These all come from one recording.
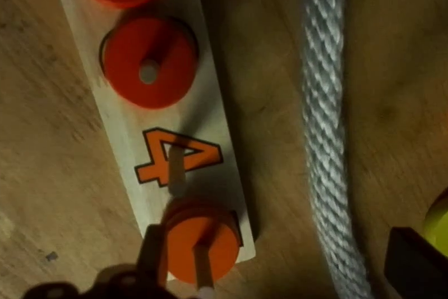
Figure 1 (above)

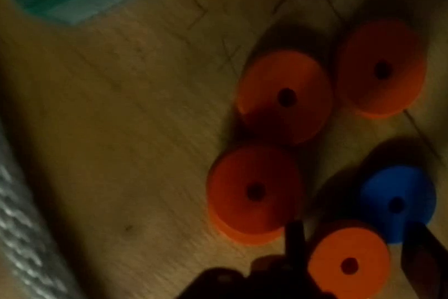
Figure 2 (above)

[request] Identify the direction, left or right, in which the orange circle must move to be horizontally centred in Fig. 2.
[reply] left
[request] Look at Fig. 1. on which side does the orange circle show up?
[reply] left
